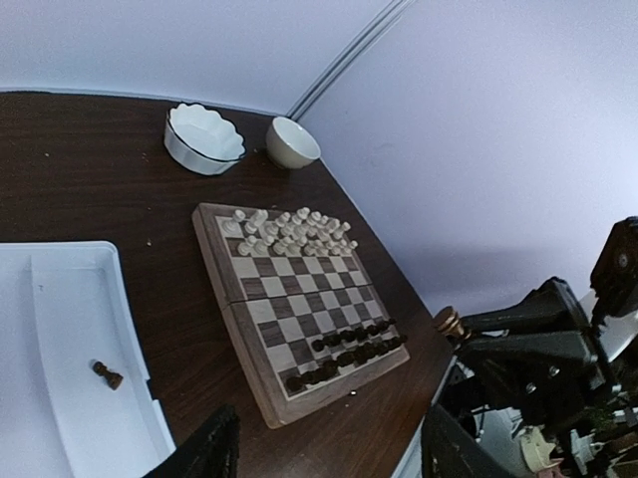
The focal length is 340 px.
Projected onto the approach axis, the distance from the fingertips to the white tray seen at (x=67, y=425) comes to 4.6 centimetres.
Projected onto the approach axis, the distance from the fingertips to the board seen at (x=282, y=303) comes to 28.0 centimetres.
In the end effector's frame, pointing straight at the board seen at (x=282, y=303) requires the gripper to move down.
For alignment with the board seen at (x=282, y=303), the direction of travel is left.
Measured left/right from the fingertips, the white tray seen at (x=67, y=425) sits 20.9 centimetres left.
